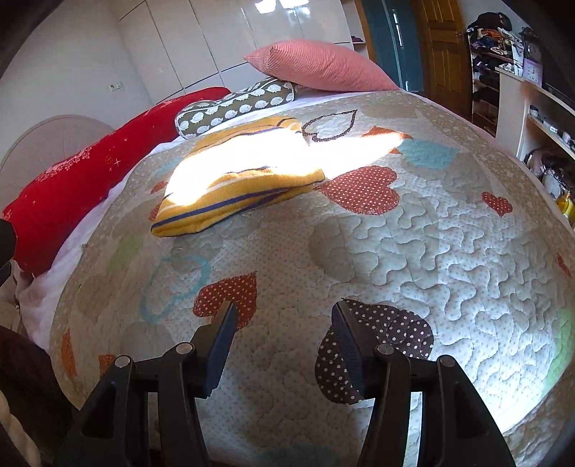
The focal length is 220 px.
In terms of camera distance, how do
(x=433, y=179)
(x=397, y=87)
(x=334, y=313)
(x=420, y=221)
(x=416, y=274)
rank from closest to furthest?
(x=334, y=313) → (x=416, y=274) → (x=420, y=221) → (x=433, y=179) → (x=397, y=87)

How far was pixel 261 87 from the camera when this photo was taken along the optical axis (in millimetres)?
566

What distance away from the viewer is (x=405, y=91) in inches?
18.19

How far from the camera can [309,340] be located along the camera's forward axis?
134 mm

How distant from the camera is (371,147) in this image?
0.278 metres

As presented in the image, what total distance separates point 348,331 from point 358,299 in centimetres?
6.5

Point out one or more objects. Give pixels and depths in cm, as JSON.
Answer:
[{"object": "quilt", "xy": [413, 252], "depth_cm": 15.8}]

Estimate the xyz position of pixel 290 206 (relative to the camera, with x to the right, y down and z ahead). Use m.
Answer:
(0.008, -0.045, 0.238)

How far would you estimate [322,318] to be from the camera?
14.3cm

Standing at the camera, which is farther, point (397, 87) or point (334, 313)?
point (397, 87)

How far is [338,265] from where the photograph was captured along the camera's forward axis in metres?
0.171

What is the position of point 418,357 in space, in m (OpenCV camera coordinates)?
(0.083, 0.068, 0.105)

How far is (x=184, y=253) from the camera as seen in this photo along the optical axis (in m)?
0.235

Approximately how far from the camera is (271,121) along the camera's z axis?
0.309 metres

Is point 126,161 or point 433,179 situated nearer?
point 433,179

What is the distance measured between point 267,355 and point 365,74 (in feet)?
2.344

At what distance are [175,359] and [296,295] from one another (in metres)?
0.109

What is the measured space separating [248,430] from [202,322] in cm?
9.2
